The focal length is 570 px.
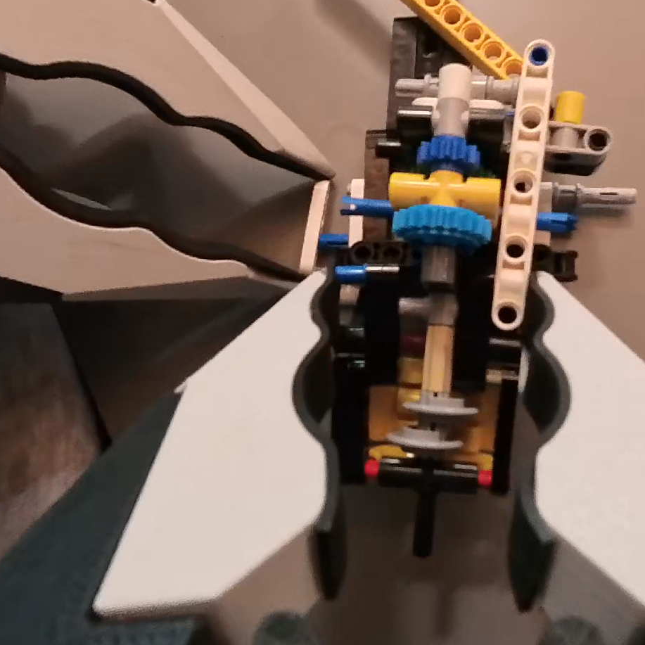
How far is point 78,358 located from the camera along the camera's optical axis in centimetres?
20.4

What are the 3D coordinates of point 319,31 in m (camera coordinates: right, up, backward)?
(0.002, 0.098, -0.194)

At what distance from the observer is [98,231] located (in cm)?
15.1

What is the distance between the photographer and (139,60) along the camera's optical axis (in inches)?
5.72

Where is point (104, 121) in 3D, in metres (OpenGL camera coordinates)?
(-0.070, 0.068, -0.212)

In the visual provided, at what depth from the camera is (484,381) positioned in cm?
13.0

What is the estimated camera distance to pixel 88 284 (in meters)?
0.15

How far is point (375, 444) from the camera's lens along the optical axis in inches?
5.63

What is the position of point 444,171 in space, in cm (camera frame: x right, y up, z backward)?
(2.8, 3.3, -12.0)

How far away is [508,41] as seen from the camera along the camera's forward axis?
0.577ft

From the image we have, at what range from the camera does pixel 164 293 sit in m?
0.17

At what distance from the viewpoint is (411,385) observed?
14.1 centimetres
